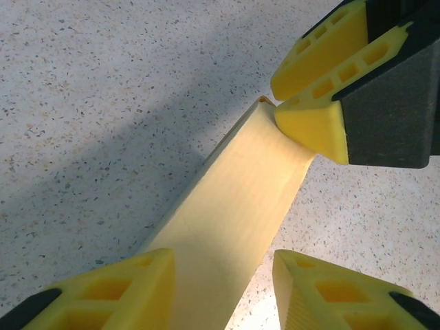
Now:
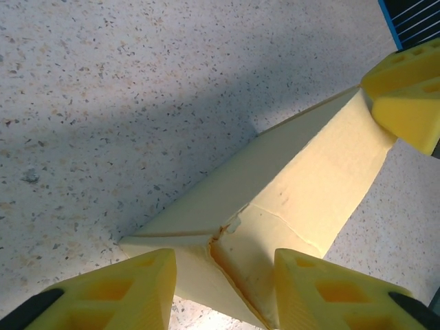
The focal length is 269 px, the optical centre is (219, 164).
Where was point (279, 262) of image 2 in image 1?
on the gripper
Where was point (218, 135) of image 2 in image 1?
[158, 180]
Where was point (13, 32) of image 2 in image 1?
out of view
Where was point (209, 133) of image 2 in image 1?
[147, 182]
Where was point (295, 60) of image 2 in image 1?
[236, 59]
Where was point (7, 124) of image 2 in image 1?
out of view
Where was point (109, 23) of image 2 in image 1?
[10, 110]
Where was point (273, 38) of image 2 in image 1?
[203, 47]
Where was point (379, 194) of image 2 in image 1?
[372, 168]
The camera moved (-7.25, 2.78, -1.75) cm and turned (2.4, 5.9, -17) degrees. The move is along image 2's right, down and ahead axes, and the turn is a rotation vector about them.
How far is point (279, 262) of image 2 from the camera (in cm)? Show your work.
Same point in image 1: it moves with the camera, so can't triangulate
Depth ~ 8.3 cm
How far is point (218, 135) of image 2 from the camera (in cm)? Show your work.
Same point in image 1: (158, 180)
Lens distortion: small
Corrected for the turn = (158, 180) rotated by (-2.4, -5.9, 17) degrees = (125, 169)
Disparity in x = 125 - 218 = -93 px
Pixels from centre = 125 - 219 = -94 px
Depth = (focal length * move right - pixels from centre * move ahead) / disparity = (269 * (-7.25) - (-94) * (-1.75)) / (-93) = (-1950.25 - 164.5) / (-93) = -2114.75 / (-93) = 22.7 cm
